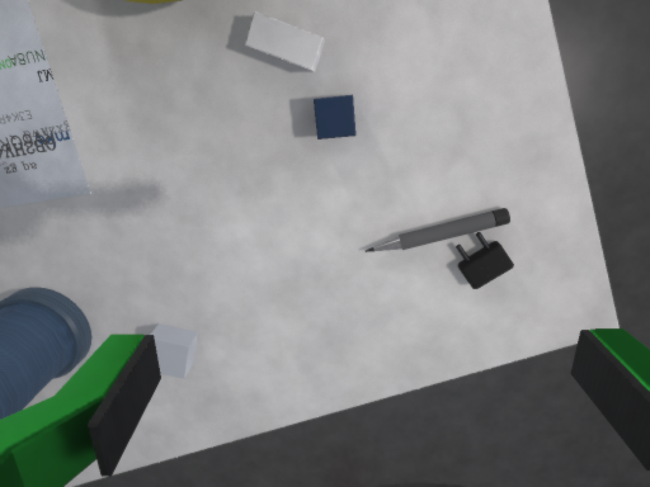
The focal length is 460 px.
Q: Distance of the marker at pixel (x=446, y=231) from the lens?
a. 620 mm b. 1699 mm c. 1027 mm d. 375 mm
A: d. 375 mm
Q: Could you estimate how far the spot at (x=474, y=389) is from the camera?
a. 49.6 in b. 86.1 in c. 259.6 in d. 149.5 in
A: a. 49.6 in
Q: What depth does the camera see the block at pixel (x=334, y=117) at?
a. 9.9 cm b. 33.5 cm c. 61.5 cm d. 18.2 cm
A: b. 33.5 cm
